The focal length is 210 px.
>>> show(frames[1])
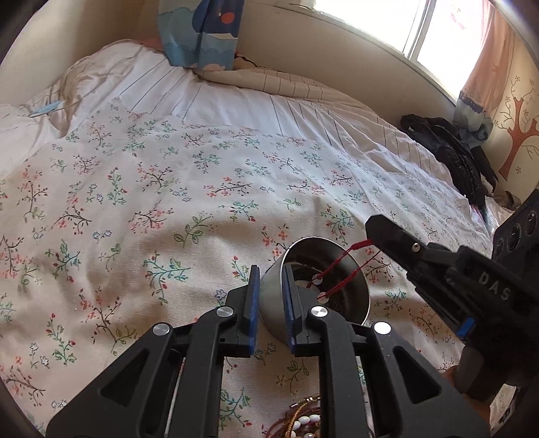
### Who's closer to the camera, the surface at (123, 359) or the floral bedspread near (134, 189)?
the surface at (123, 359)

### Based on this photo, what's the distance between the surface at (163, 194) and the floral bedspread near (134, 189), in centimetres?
5.4cm

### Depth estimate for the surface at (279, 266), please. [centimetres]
16.1cm

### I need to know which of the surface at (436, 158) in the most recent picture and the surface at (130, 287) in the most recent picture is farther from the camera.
the surface at (436, 158) in the most recent picture

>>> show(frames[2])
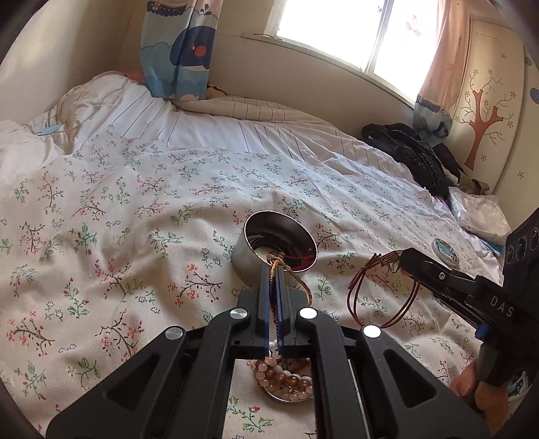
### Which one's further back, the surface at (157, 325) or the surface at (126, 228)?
the surface at (126, 228)

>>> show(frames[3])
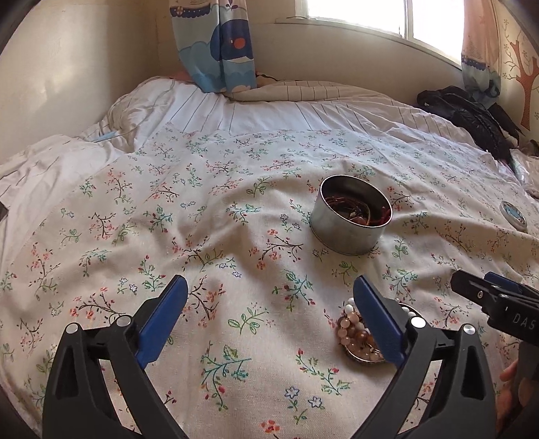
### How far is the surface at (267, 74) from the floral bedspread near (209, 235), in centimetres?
98.4cm

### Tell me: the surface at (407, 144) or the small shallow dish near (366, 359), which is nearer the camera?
the small shallow dish near (366, 359)

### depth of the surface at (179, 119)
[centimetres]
56.1cm

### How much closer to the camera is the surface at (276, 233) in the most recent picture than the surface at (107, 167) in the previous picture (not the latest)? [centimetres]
10.6cm

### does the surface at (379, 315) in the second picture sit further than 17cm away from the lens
yep

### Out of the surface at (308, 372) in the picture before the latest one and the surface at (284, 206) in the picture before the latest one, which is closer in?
the surface at (308, 372) in the picture before the latest one

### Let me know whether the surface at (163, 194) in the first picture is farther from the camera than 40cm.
nope

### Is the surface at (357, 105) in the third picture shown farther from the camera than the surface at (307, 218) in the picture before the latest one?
yep

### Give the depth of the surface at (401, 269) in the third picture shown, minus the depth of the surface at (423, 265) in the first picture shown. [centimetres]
11.9cm

